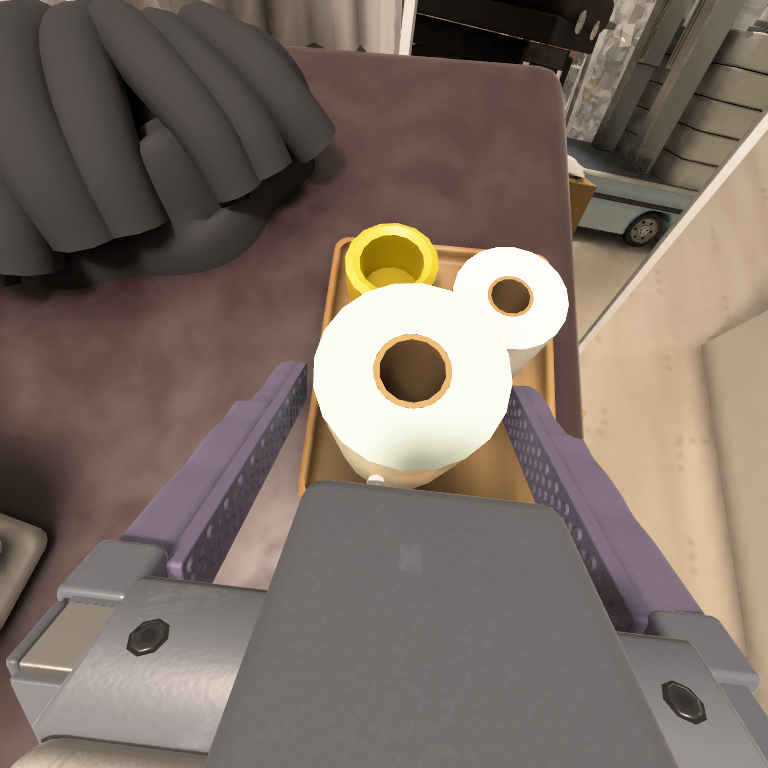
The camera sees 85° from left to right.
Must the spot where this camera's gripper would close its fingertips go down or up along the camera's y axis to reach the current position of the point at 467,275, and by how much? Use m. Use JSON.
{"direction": "up", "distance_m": 0.057}

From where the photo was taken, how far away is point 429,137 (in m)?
0.314

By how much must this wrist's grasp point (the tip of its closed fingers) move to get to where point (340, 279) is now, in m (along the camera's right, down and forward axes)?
(-0.037, -0.071, 0.099)

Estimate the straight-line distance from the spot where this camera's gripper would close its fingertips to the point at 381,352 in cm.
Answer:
2.8

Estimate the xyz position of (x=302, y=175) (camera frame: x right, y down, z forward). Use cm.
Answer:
(-5.8, -14.9, 29.5)

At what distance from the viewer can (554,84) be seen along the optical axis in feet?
1.107

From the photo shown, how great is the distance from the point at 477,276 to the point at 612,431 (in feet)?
2.622

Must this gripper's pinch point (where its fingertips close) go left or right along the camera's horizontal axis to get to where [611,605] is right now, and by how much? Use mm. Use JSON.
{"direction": "right", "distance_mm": 35}

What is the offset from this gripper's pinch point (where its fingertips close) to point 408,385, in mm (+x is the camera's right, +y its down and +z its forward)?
(3, -3, 31)

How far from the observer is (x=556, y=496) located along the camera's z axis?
0.111 m

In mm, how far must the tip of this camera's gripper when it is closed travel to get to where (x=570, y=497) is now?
79

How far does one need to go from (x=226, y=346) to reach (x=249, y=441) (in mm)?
165

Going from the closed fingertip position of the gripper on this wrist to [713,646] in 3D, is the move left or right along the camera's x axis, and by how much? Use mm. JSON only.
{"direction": "right", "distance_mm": 45}

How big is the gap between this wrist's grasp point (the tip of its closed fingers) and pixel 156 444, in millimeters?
162

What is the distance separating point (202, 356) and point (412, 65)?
289 millimetres

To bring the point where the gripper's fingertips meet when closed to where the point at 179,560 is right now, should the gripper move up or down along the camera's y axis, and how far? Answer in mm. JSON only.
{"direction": "down", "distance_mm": 29}

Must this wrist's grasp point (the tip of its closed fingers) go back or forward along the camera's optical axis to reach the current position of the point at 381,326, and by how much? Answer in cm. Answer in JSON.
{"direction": "back", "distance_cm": 1.8}

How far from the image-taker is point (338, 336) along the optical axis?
0.149 metres

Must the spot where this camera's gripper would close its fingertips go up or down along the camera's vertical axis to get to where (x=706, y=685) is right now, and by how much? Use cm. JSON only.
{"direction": "down", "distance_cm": 3.6}

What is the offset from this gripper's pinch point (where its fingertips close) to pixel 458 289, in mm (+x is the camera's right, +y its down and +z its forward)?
(27, -49, 33)
